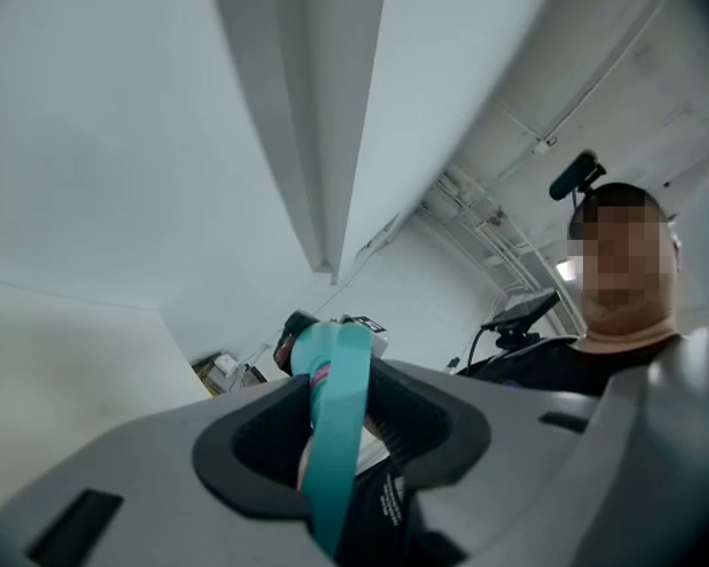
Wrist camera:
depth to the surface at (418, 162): 866 mm.
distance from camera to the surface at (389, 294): 2461 mm.
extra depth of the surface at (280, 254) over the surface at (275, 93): 620 mm.
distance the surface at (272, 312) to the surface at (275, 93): 1633 mm.
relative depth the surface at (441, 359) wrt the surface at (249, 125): 2154 mm.
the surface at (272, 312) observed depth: 1671 mm.
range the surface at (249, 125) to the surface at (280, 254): 639 mm.
